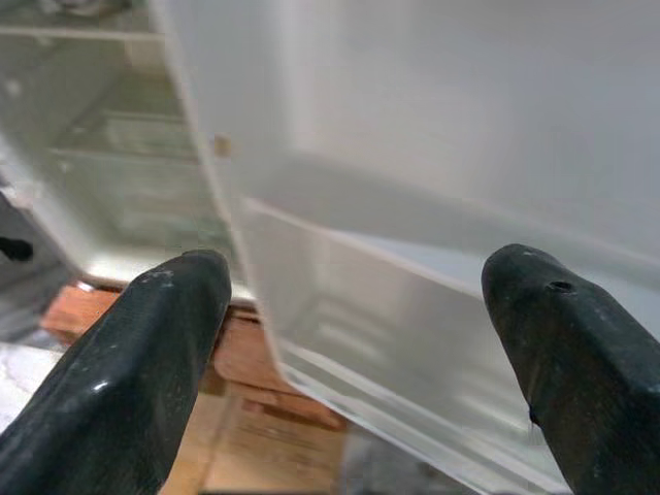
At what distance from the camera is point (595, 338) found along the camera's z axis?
63 millimetres

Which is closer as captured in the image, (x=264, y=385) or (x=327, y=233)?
(x=327, y=233)

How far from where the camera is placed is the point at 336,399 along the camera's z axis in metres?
0.520

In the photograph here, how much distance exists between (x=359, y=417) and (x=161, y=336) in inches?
19.32

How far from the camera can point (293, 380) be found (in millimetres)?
531

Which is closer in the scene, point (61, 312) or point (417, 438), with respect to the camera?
point (417, 438)

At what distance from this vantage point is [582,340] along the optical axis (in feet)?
0.212

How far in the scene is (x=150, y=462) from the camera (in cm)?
6.5

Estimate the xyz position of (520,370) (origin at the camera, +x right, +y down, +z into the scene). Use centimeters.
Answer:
(3.8, 2.5, 8.6)

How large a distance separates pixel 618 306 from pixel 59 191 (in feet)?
2.482

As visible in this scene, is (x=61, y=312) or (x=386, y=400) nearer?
(x=386, y=400)

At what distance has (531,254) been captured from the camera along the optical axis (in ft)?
0.304

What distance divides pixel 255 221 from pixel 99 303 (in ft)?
1.896

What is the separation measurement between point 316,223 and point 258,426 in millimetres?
612

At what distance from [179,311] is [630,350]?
70mm

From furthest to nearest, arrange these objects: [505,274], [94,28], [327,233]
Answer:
1. [94,28]
2. [327,233]
3. [505,274]

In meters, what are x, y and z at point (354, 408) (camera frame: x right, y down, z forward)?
(0.024, 0.195, 0.513)

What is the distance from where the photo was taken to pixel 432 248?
29.6cm

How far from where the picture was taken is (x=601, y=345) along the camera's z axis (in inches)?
2.42

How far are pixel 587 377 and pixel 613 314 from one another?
11mm

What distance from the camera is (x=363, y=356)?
0.495 meters

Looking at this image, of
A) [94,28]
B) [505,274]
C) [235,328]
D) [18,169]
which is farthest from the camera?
[235,328]

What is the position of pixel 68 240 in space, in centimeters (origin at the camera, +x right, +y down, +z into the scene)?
(-43.9, -1.3, 69.1)
